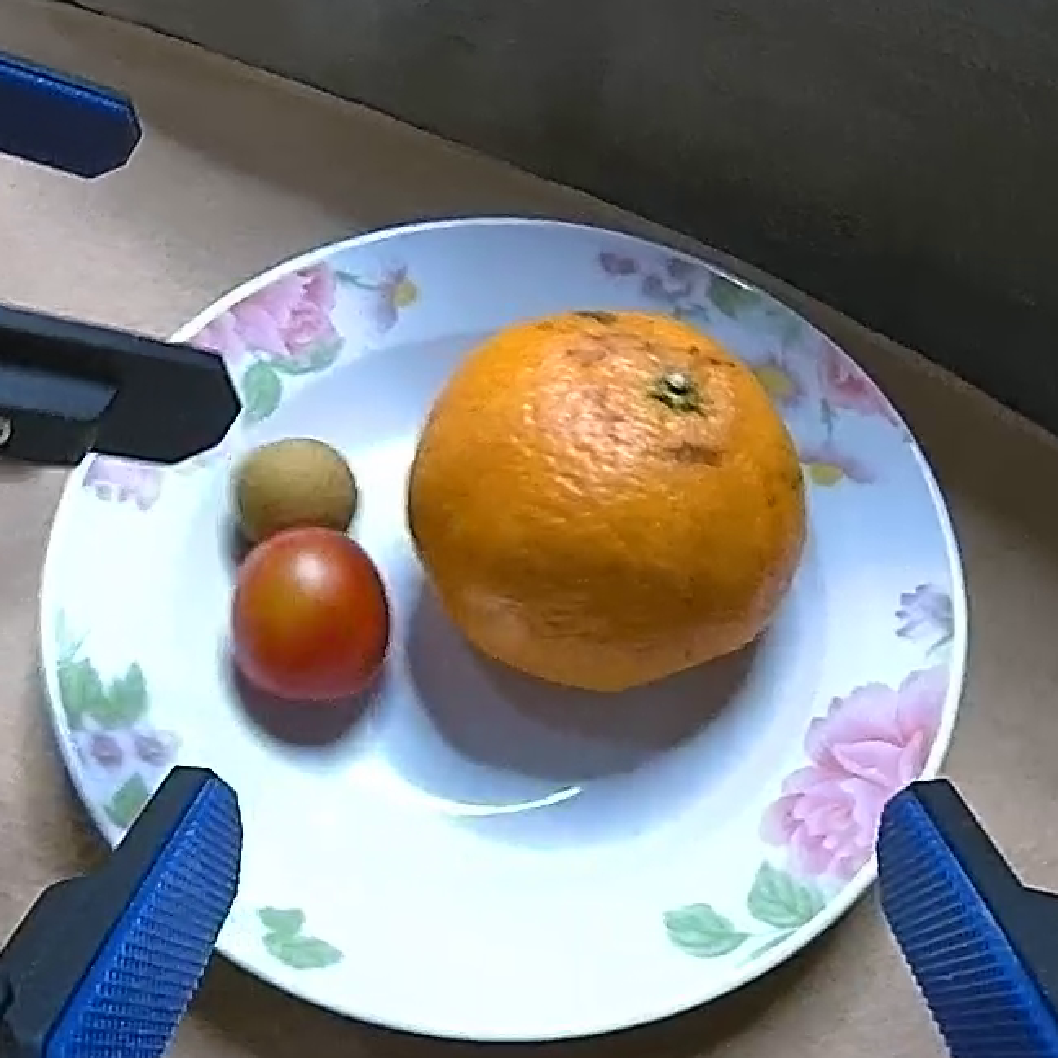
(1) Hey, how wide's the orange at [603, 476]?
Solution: 68 millimeters
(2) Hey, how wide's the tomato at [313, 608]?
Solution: 30 millimeters
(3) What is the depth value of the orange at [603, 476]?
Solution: 161 millimeters
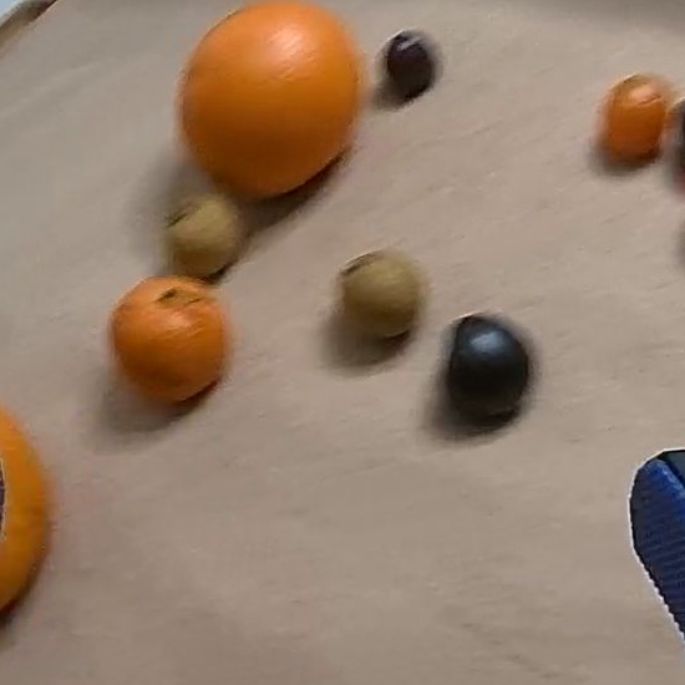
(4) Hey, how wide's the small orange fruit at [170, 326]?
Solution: 34 millimeters
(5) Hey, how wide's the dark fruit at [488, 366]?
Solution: 22 millimeters
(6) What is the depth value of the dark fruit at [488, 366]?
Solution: 186 millimeters
